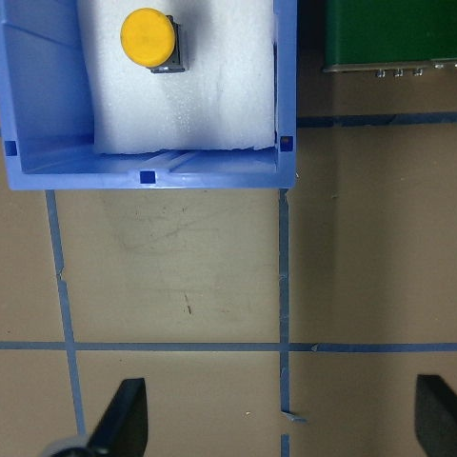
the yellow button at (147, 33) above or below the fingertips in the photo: above
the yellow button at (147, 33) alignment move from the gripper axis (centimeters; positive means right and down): [-8, -18]
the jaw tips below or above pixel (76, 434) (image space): above
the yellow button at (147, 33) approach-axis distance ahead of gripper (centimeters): 17
